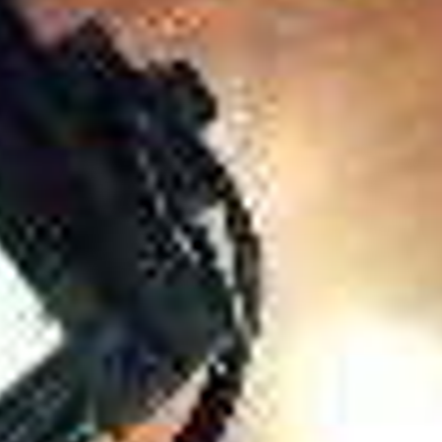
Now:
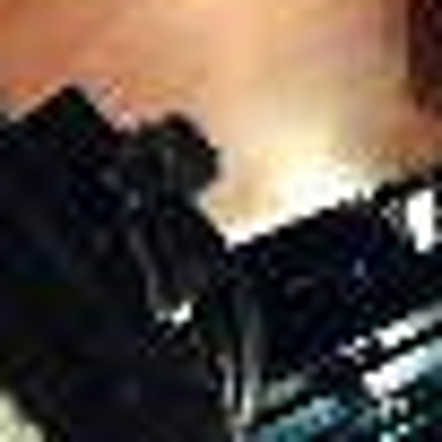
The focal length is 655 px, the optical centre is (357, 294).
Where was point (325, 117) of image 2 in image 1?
out of view
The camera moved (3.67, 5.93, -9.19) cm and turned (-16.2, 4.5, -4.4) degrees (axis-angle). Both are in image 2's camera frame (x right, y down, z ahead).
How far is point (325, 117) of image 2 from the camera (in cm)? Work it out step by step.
Match in image 1: out of view, so can't triangulate
Estimated depth ≈ 21.9 cm
